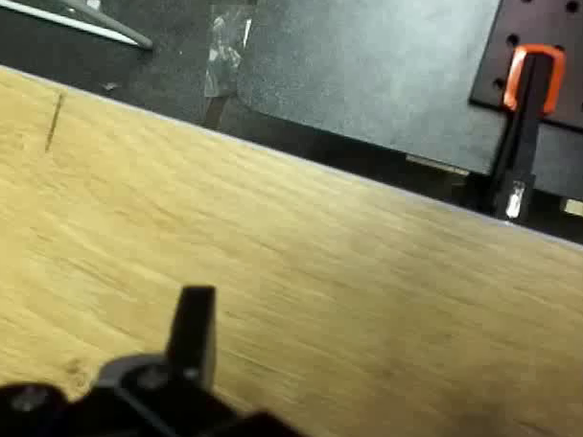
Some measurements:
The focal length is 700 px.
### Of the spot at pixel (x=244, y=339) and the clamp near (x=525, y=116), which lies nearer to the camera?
The nearer one is the spot at pixel (x=244, y=339).

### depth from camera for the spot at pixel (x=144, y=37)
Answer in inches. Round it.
Estimated at 49 inches.

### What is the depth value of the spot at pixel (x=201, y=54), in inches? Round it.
Estimated at 49 inches.

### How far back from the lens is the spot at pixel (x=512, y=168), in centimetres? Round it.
41 centimetres or so.

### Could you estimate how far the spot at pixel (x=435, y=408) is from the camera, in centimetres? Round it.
About 28 centimetres from the camera.

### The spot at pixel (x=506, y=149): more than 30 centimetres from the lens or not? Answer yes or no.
yes

